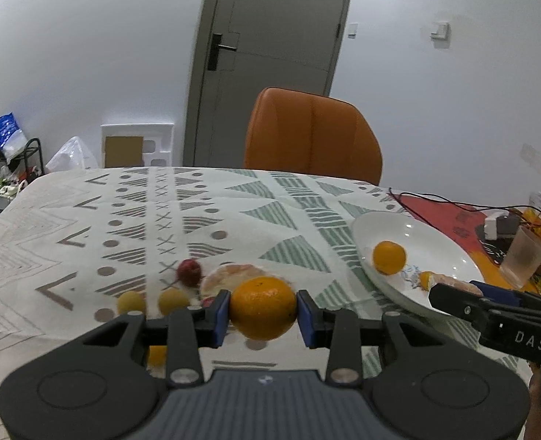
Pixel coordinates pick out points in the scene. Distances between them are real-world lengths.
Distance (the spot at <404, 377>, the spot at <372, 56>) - 1573 millimetres
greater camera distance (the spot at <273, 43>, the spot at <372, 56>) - The spot at <273, 43>
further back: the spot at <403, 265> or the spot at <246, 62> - The spot at <246, 62>
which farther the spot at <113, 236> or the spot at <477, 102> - The spot at <477, 102>
